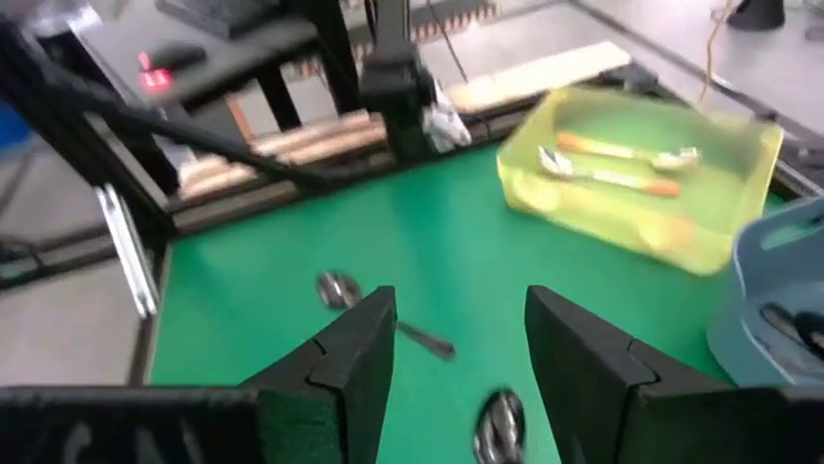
How would you describe where the spoon at (x=502, y=424) is, relative to the fingers, on all three gripper axes?
57 mm to the right, then 200 mm down, then 161 mm forward

How would you describe where the blue bin at (x=765, y=358) is, relative to the fingers, on all three gripper axes?
242 mm to the right, then 133 mm down, then 154 mm forward

